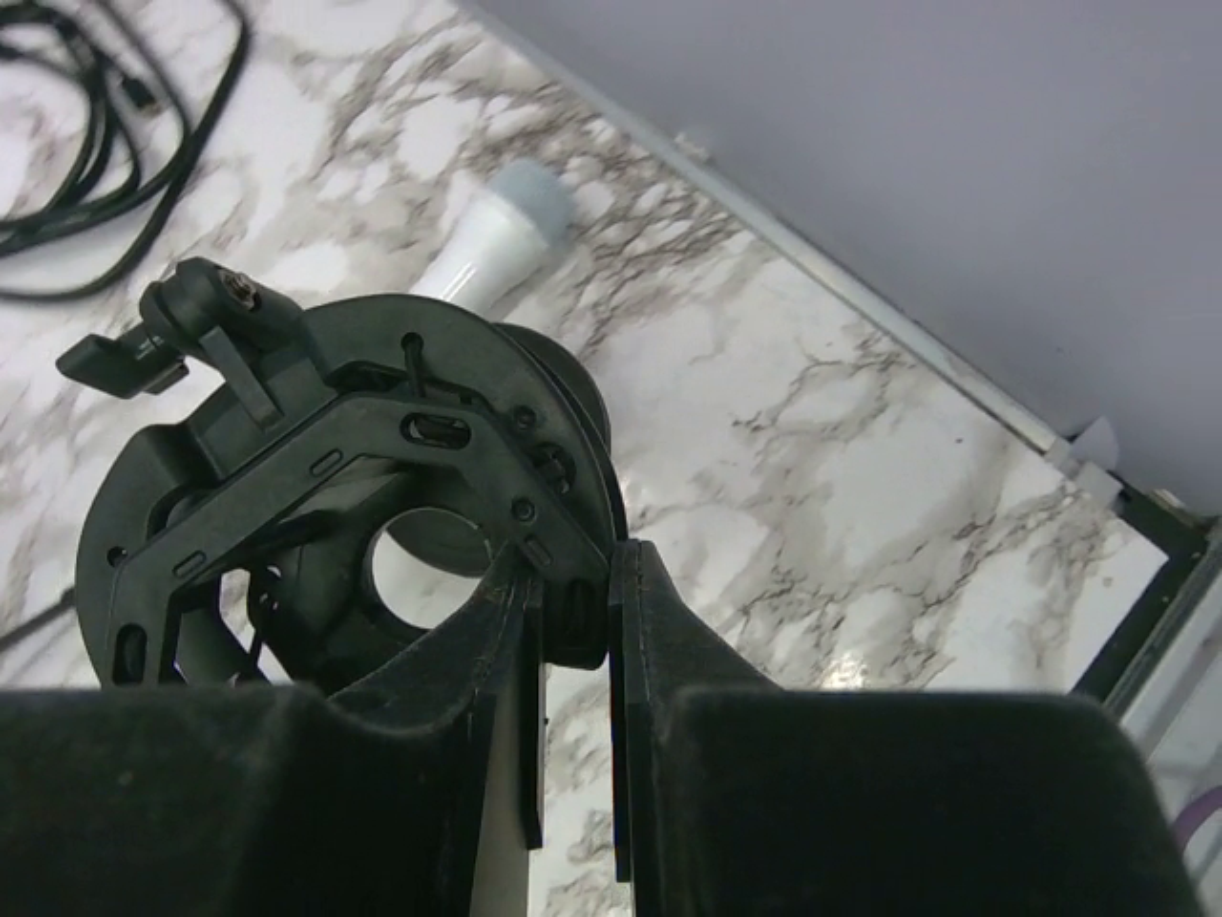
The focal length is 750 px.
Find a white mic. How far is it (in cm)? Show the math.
Pixel: (516, 220)
Endpoints: (462, 214), (529, 274)
Span in the image = √((529 - 462)² + (274 - 214)²) = 90 px
Physical span ≈ 4.2 cm
Distance from the camera = focal length × physical span / span in the image = 750 × 4.2 / 90 = 35.0 cm
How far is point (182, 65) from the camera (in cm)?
42.7
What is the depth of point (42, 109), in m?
0.422
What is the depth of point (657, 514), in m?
0.367
